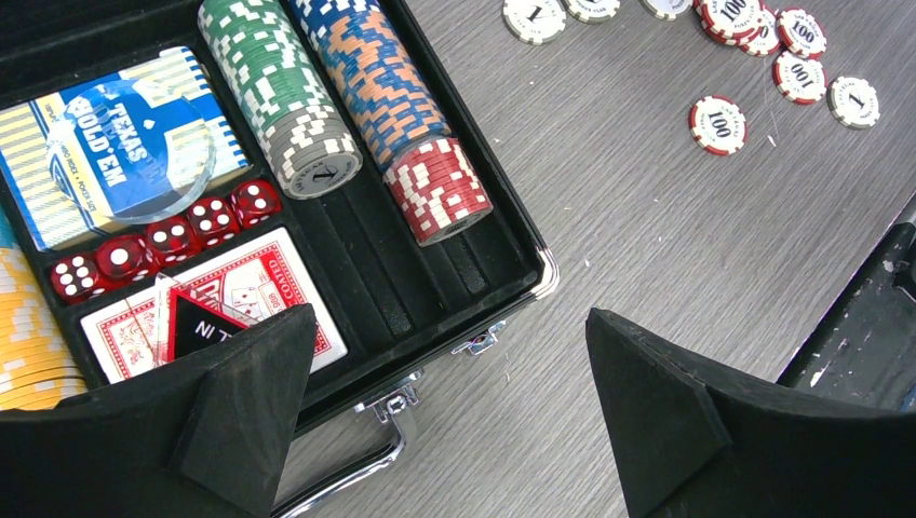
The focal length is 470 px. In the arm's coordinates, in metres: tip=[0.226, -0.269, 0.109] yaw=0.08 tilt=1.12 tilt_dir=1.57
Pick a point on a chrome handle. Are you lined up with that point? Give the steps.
Chrome handle: pixel (392, 405)
Spot straight below the gripper: (429, 332)
Offset right in the image: about -0.015 m
Offset up in the image: about -0.031 m
Image right, in the arm's axes = (cos(yaw), sin(yaw)) = (cos(0.08), sin(0.08)) = (0.997, 0.080)
Image up, in the arm's axes = (-sin(yaw), cos(yaw)) = (-0.080, 0.997)
Move = offset right * image right + offset up * image up = -0.015 * (0.997, 0.080) + (-0.031) * (-0.080, 0.997) = (-0.012, -0.032) m
Goal = tip + move = (0.226, -0.269) + (-0.012, -0.032) = (0.214, -0.301) m
Length of the move = sqrt((-0.012)^2 + (-0.032)^2) = 0.034 m
Lined up (within 0.02 m)? 0.034 >= 0.02, so no
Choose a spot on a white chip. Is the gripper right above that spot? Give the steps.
White chip: pixel (853, 96)
Spot straight below the gripper: (429, 332)
Offset right in the image: about 0.293 m
Offset up in the image: about 0.168 m
Image right, in the arm's axes = (cos(yaw), sin(yaw)) = (cos(0.08), sin(0.08)) = (0.997, 0.080)
Image up, in the arm's axes = (-sin(yaw), cos(yaw)) = (-0.080, 0.997)
Move = offset right * image right + offset up * image up = 0.293 * (0.997, 0.080) + 0.168 * (-0.080, 0.997) = (0.279, 0.191) m
Goal = tip + move = (0.226, -0.269) + (0.279, 0.191) = (0.505, -0.078) m
Length of the move = sqrt(0.279^2 + 0.191^2) = 0.338 m
Lined up (within 0.02 m)? 0.338 >= 0.02, so no
